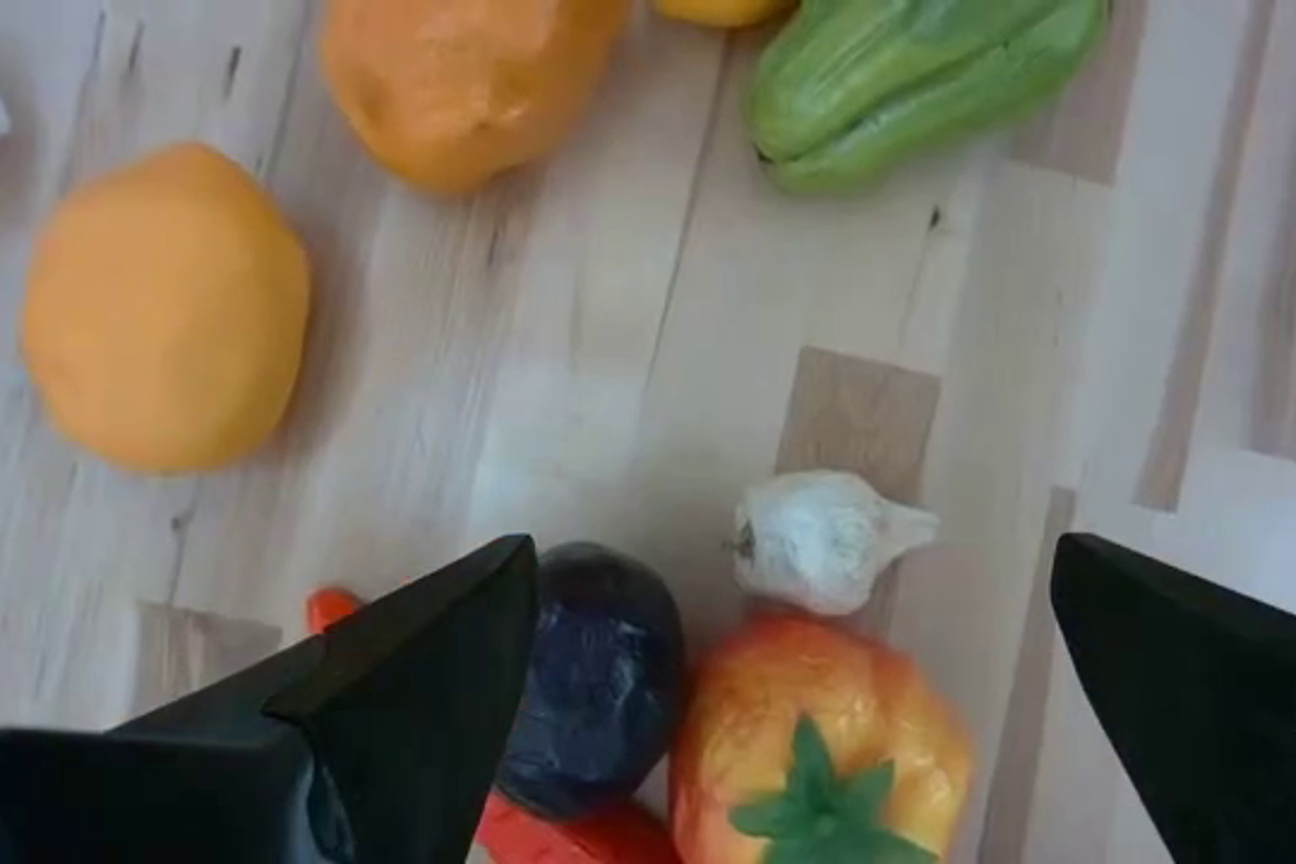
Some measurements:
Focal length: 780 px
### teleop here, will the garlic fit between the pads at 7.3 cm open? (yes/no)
Yes

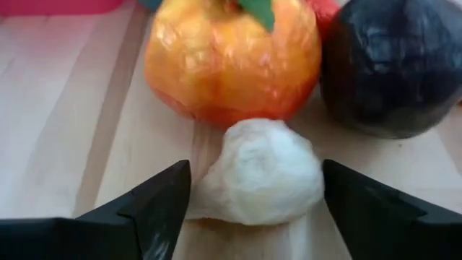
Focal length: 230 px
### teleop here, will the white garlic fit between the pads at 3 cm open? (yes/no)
No

